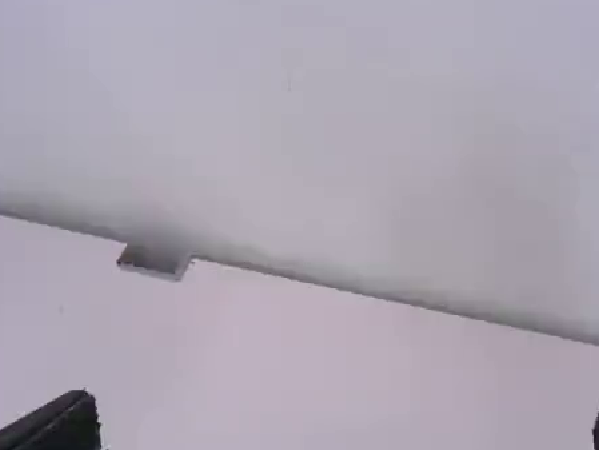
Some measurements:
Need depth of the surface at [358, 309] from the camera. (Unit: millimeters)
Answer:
The distance between the lens and the surface at [358, 309] is 497 mm.
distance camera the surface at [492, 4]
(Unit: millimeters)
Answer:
The range from the camera to the surface at [492, 4] is 314 mm.
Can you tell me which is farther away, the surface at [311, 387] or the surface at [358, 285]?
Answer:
When the surface at [311, 387] and the surface at [358, 285] are compared by camera distance, the farther is the surface at [358, 285].
